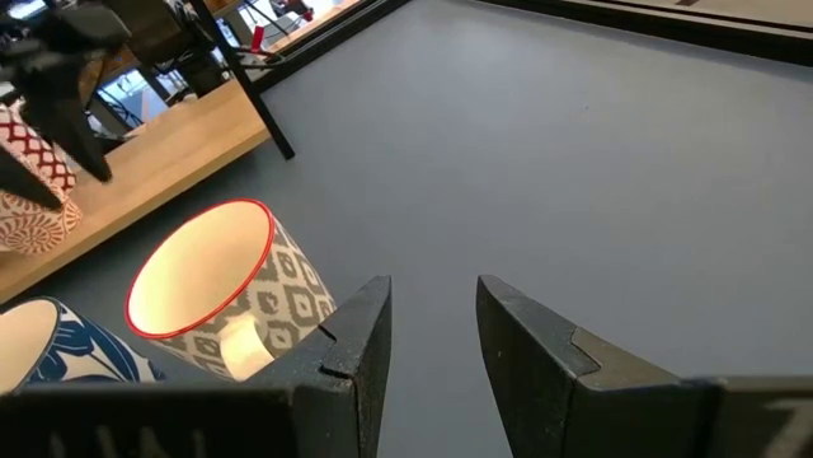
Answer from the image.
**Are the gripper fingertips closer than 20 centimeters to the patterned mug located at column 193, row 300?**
yes

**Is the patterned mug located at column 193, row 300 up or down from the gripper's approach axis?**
down

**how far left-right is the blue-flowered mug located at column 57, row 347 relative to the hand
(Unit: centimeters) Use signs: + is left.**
19.6

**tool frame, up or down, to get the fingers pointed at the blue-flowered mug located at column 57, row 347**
down

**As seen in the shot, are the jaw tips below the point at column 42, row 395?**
no

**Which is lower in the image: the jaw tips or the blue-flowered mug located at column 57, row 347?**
the blue-flowered mug located at column 57, row 347

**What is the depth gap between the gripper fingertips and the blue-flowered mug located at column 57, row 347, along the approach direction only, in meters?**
0.086

